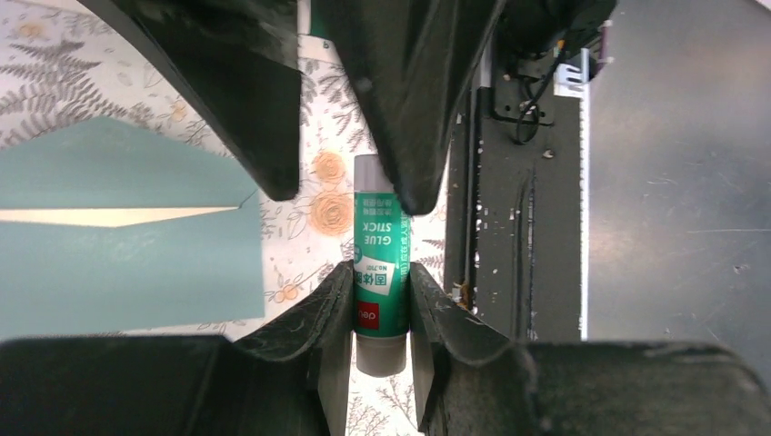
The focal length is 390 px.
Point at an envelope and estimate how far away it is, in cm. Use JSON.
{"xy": [132, 249], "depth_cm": 30.9}
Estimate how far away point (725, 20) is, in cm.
48.8
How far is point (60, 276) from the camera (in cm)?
29.6
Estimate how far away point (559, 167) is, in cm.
40.8
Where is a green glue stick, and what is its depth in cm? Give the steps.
Location: (381, 222)
Edges: (354, 265), (408, 265)
Span in the image = 408 − 354 = 54 px
True span ≈ 1.8 cm
Distance from the camera = focal length × true span ÷ span in the image = 390 × 1.8 ÷ 54 = 13.0 cm
